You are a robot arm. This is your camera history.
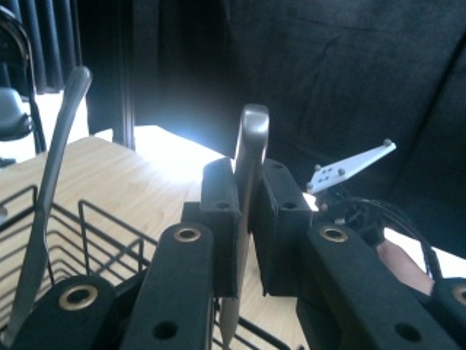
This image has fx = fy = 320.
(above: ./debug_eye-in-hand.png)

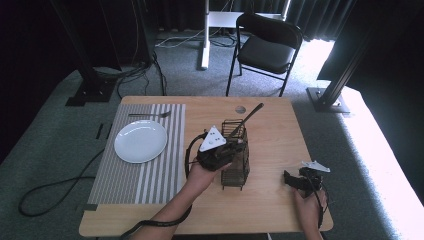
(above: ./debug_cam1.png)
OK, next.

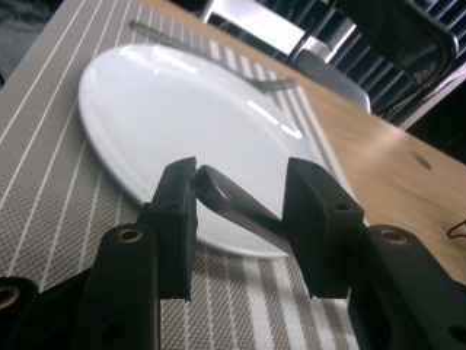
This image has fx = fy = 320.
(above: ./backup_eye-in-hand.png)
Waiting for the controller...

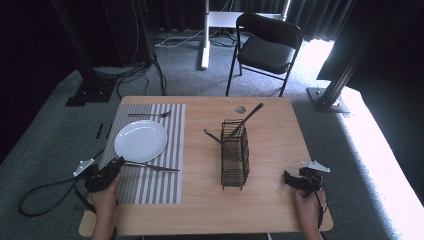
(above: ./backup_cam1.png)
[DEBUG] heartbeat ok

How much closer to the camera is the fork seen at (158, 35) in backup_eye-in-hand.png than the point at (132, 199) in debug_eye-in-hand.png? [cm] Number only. 13.0
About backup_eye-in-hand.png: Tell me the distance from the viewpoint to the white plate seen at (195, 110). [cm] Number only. 26.2
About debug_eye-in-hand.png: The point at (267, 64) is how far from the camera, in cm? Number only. 118.4
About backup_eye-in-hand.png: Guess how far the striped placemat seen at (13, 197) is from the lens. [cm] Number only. 13.7
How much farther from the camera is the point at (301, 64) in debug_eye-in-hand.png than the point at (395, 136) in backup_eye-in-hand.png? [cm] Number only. 57.3
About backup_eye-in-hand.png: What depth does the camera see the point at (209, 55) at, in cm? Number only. 35.9
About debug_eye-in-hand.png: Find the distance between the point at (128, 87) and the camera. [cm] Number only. 139.1
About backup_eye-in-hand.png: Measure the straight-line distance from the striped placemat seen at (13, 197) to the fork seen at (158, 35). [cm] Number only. 23.8
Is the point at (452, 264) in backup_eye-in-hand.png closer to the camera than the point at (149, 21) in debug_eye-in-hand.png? Yes.
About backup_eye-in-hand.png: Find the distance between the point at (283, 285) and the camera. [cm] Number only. 19.3
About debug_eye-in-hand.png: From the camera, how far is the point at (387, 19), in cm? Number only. 95.7
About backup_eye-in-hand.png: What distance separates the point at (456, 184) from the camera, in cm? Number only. 55.2
